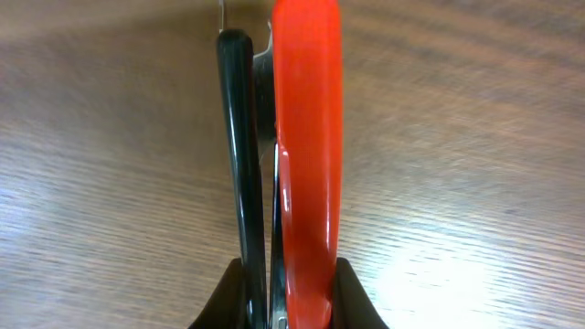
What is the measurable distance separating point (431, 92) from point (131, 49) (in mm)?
117

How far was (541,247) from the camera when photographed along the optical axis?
0.126 m

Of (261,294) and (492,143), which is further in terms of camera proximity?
(492,143)

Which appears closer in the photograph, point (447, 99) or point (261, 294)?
point (261, 294)

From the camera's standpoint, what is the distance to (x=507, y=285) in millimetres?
130

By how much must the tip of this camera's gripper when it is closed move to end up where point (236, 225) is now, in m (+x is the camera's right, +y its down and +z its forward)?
(-0.022, -0.009, 0.031)

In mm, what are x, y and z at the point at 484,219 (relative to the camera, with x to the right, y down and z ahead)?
(82, 24, 124)

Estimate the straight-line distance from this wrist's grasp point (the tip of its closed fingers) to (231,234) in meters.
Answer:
0.040

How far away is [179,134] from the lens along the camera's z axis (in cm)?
11.9

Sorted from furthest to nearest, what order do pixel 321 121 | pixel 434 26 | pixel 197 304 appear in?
pixel 197 304
pixel 434 26
pixel 321 121

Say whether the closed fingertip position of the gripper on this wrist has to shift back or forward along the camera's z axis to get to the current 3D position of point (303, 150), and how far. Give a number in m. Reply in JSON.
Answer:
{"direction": "back", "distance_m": 0.026}

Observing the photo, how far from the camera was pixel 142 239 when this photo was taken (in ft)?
0.417

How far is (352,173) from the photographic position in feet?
0.396

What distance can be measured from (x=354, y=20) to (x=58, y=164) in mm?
132

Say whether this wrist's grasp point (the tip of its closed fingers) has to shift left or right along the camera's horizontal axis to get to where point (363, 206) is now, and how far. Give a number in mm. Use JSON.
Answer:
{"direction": "right", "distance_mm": 31}

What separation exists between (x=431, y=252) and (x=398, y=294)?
0.024m

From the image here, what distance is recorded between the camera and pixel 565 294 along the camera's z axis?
130mm

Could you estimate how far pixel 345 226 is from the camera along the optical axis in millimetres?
125

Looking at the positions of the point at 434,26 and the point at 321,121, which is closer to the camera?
the point at 321,121

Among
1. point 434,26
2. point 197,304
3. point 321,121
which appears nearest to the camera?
point 321,121

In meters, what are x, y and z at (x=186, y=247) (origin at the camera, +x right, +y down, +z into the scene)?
(-0.044, 0.036, 0.128)

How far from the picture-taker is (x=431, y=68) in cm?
11.3

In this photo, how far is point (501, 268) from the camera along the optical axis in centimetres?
12.8

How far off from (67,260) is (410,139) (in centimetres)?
15.6

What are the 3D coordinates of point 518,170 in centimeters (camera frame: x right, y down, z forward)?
(9.4, 0.3, 12.0)

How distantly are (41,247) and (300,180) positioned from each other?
0.425 feet

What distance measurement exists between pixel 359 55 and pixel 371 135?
0.031 m
